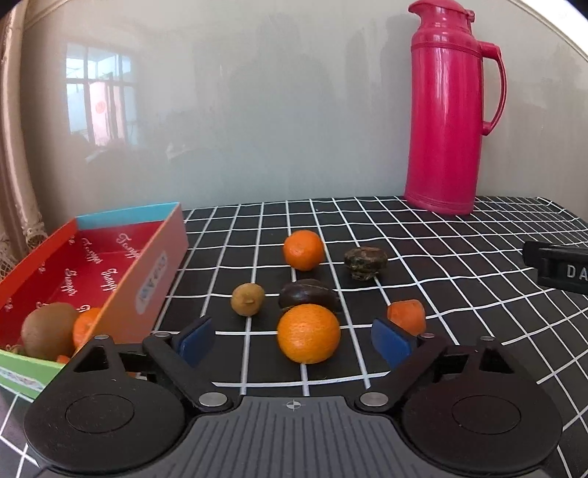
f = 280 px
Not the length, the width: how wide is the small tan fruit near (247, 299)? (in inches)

approx. 1.0 in

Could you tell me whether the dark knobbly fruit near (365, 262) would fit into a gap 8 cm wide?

yep

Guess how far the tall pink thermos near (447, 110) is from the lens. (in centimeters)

approx. 33.2 cm

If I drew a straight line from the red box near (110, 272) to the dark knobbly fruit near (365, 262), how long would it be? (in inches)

approx. 11.0 in

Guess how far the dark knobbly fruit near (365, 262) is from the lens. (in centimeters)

approx. 23.9 cm

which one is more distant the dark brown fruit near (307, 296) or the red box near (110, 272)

the red box

